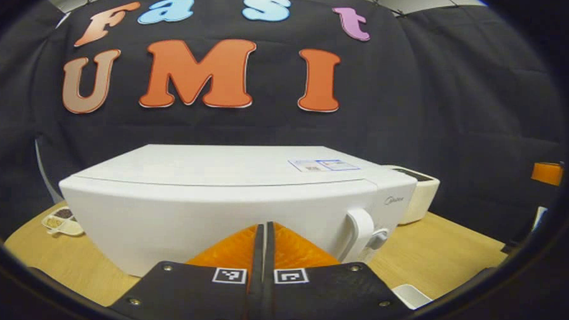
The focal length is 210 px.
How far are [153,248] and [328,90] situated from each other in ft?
2.548

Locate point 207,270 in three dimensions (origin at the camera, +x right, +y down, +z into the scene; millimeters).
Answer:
(-32, 58, 75)

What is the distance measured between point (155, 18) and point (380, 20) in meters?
1.150

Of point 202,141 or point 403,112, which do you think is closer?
point 202,141

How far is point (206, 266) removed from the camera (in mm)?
77

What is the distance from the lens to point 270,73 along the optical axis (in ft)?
2.175

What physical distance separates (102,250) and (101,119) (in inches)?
26.24

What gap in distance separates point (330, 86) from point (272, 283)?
79.4cm

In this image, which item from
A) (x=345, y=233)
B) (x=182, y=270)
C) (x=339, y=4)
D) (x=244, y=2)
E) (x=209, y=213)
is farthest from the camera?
(x=339, y=4)

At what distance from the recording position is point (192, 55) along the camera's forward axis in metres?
0.564

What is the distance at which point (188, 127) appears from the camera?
624 millimetres

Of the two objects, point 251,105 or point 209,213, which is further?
point 251,105

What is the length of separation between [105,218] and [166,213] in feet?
0.223

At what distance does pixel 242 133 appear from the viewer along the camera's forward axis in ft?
2.220

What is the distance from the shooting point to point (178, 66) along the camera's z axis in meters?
0.557

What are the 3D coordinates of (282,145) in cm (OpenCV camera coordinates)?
(-0.5, -6.0, 72.4)

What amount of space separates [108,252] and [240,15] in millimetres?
886

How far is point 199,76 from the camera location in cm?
58.8

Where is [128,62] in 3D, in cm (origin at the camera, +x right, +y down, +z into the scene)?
(-55.2, -39.6, 49.1)

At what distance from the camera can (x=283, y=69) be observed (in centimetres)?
67.4

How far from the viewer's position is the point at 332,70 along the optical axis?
73.3 cm

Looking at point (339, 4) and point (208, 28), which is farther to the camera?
point (339, 4)

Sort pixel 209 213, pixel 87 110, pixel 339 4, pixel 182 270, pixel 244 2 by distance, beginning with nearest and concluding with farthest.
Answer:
pixel 182 270
pixel 209 213
pixel 87 110
pixel 244 2
pixel 339 4
